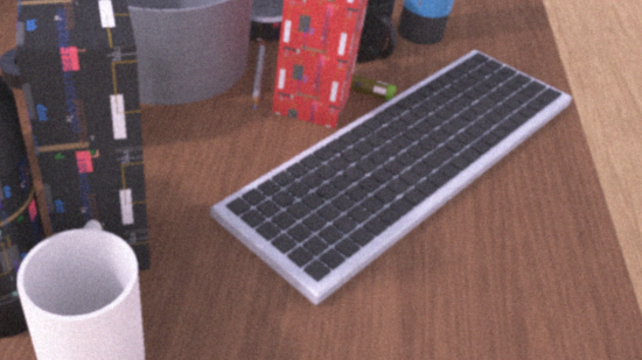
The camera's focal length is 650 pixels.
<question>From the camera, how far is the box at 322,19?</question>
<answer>around 62.0cm</answer>
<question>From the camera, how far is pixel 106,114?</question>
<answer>around 41.1cm</answer>
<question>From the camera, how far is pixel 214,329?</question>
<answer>around 49.5cm</answer>
